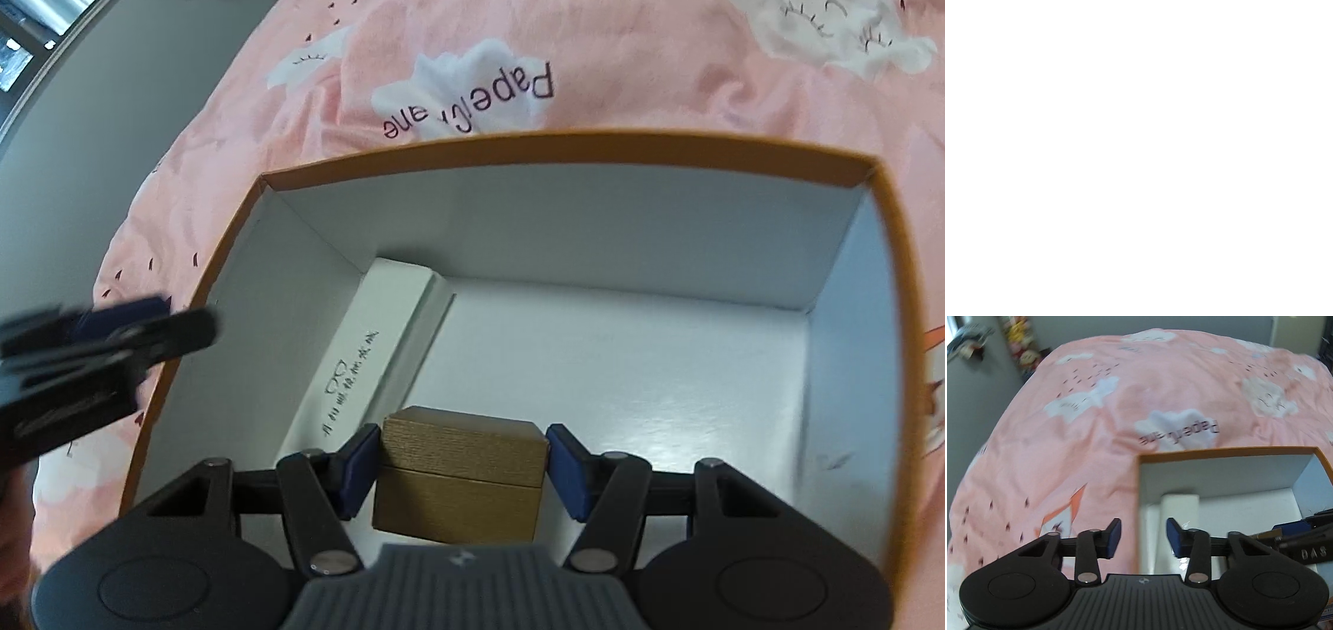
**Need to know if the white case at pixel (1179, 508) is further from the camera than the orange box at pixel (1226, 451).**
yep

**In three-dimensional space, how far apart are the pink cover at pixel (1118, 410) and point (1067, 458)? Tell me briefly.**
Around 129 mm.

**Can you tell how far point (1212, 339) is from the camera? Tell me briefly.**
Maybe 677 mm.

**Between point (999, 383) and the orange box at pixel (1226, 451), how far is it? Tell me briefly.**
They're about 1792 mm apart.

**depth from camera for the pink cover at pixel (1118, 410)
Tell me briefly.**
The pink cover at pixel (1118, 410) sits about 342 mm away.

